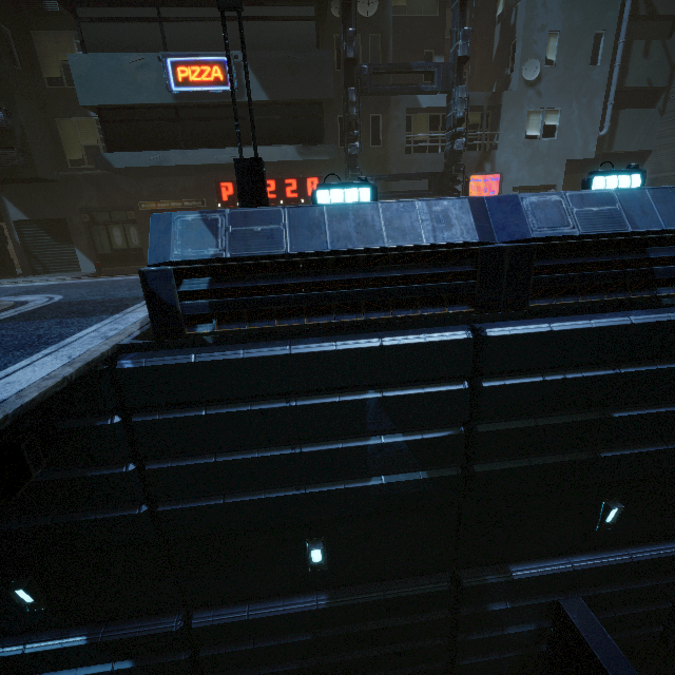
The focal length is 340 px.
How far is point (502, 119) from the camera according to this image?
53.1ft

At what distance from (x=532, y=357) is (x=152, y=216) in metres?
7.02

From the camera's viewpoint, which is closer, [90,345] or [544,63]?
[90,345]

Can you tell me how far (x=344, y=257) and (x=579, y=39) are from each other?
19.2m

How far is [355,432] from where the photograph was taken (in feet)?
20.0

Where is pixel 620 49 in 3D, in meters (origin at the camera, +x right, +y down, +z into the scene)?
(13.31, -13.56, 15.87)

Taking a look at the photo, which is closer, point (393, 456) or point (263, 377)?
point (263, 377)

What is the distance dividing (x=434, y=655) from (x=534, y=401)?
7109 millimetres

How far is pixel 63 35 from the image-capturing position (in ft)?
44.7

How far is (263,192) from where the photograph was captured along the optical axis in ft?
23.5

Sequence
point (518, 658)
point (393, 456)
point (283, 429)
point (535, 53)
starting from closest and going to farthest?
point (283, 429) → point (393, 456) → point (518, 658) → point (535, 53)

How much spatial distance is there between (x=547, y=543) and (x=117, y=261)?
2006cm

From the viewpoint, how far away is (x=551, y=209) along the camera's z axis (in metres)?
6.00

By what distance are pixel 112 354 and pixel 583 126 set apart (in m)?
22.2

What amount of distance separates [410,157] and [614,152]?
12.5 metres

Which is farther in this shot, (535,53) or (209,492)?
(535,53)

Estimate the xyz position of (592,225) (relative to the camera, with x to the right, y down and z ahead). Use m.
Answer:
(4.48, -1.97, 5.93)

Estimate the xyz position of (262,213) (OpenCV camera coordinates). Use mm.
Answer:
(-1264, -2077, 5656)

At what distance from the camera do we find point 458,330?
578 centimetres

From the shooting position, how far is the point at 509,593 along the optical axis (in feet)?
25.9

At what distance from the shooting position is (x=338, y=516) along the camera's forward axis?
6.61m

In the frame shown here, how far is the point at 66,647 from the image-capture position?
696 cm

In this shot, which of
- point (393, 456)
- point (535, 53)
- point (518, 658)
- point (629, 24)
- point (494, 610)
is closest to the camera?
point (393, 456)
